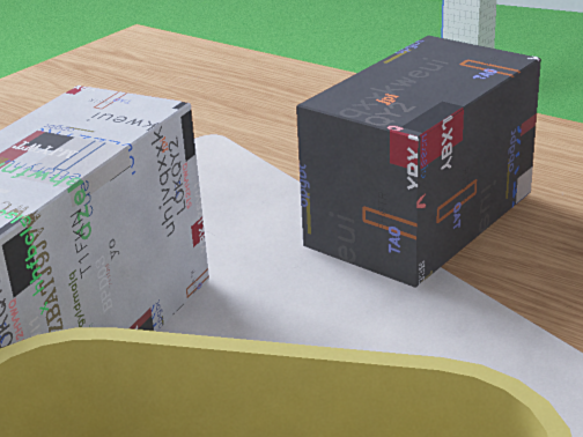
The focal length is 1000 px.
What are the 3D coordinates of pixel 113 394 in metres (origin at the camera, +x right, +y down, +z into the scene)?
(-0.060, 0.059, 0.337)

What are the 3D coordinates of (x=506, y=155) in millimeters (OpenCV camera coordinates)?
(108, -32, 505)

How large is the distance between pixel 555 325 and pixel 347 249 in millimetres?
105

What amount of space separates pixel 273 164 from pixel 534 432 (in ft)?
1.088

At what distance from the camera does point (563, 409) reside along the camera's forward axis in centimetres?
39.0

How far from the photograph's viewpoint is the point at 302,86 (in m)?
0.700

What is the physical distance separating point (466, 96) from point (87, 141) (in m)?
0.176

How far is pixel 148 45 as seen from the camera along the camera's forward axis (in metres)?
0.789

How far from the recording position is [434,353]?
425 millimetres

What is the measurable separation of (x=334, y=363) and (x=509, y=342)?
143mm

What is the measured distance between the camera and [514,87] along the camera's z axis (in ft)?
1.609

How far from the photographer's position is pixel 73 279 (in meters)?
0.384

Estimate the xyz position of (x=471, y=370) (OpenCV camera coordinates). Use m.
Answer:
(0.054, 0.046, 0.303)

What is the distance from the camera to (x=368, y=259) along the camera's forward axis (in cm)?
48.0

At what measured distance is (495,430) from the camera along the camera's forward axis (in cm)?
30.3

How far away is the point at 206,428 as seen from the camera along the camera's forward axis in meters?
0.336

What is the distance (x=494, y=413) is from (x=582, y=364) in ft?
0.417
